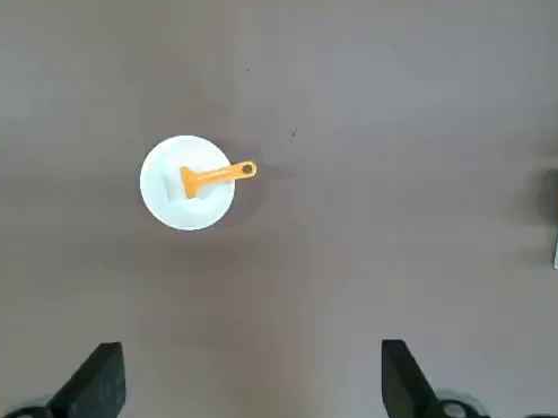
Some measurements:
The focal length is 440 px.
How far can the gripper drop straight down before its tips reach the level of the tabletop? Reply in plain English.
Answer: The tips are 0.439 metres up.
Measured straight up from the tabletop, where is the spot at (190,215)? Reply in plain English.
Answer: Its height is 0.024 metres.
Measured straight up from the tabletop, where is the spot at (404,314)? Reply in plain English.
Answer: It's 0.000 metres up.
